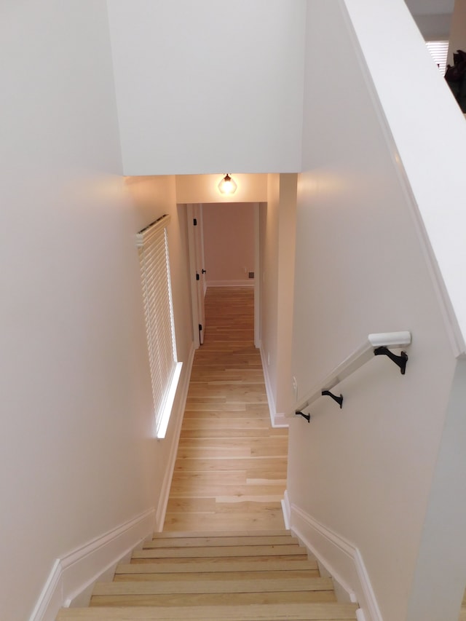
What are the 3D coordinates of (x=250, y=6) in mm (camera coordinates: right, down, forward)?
(85, -1444, 2096)

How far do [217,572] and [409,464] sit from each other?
4.97 ft

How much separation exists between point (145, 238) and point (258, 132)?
97 centimetres

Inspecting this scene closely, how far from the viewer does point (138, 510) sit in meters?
2.64

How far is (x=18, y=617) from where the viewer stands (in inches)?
47.7

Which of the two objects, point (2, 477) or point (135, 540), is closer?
point (2, 477)

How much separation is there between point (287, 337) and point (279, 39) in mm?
2567

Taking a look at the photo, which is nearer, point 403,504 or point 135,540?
point 403,504

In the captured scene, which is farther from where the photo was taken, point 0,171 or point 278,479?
point 278,479

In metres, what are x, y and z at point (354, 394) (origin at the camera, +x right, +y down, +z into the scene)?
(0.42, 0.29, 1.52)

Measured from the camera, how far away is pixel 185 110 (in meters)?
2.23

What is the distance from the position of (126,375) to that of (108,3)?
71.1 inches

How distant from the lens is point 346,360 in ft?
4.38

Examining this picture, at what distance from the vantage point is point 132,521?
2.47m

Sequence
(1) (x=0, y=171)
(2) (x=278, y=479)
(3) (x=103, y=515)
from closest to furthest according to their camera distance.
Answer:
(1) (x=0, y=171), (3) (x=103, y=515), (2) (x=278, y=479)

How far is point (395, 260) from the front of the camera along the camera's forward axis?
108cm

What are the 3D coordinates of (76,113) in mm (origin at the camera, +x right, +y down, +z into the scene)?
(-579, -725, 1625)

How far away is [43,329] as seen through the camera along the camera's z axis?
1.33 metres

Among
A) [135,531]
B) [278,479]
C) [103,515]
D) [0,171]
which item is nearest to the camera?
[0,171]

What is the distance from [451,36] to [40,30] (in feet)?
9.39

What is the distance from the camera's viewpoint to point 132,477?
2.49 meters

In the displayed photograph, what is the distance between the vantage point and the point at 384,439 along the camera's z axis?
1.23 meters

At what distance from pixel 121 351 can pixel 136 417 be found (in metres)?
0.50
